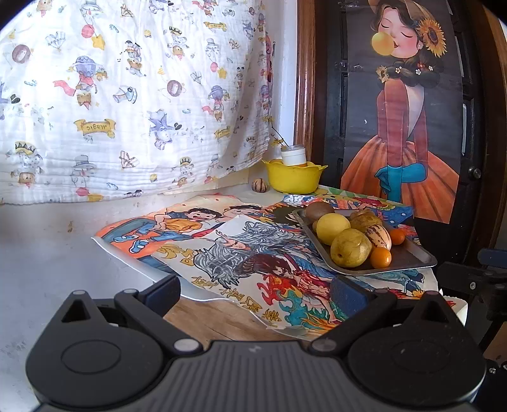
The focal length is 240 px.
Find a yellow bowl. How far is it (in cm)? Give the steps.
Pixel: (287, 179)
Opposite edges: (267, 174), (319, 179)
Apparent size = √((319 − 267)² + (179 − 174)²) = 52 px
Physical size ≈ 16.8 cm
Depth = focal length × physical size / apparent size = 240 × 16.8 / 52 = 77.5 cm
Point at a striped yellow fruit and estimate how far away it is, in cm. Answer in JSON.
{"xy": [377, 234], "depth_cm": 32.4}
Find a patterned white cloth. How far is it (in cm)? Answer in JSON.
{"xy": [132, 98], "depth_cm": 31.2}
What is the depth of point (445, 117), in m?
0.727
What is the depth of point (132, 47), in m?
0.278
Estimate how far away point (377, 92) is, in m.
0.847
